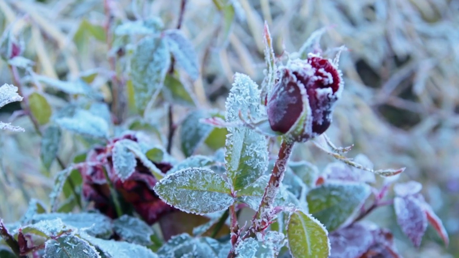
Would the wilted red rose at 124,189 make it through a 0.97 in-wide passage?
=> No.
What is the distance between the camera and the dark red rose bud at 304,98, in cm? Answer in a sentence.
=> The range from the camera to the dark red rose bud at 304,98 is 22.4 cm.
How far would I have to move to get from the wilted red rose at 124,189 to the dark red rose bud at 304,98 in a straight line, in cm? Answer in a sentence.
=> distance from the wilted red rose at 124,189 to the dark red rose bud at 304,98 is roughly 14.4 cm
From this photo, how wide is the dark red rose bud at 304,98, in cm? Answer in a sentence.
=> The physical width of the dark red rose bud at 304,98 comes out to 3.1 cm.
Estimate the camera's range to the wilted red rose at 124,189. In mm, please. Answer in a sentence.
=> The z-distance from the camera to the wilted red rose at 124,189 is 334 mm.
